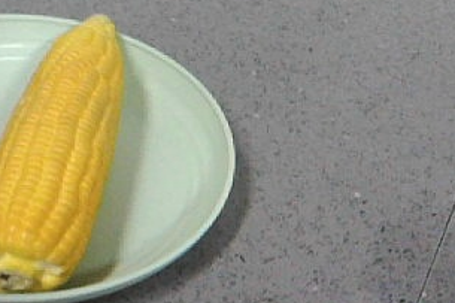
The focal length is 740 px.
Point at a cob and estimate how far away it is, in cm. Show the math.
Position in the image: (35, 203)
Edges: (3, 133), (105, 179)
Apparent size = √((105 − 3)² + (179 − 133)²) = 112 px
Real size ≈ 4.8 cm
Depth = focal length × real size ÷ apparent size = 740 × 4.8 ÷ 112 = 31.7 cm
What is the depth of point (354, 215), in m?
0.413
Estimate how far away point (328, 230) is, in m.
0.400
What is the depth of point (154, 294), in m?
0.345
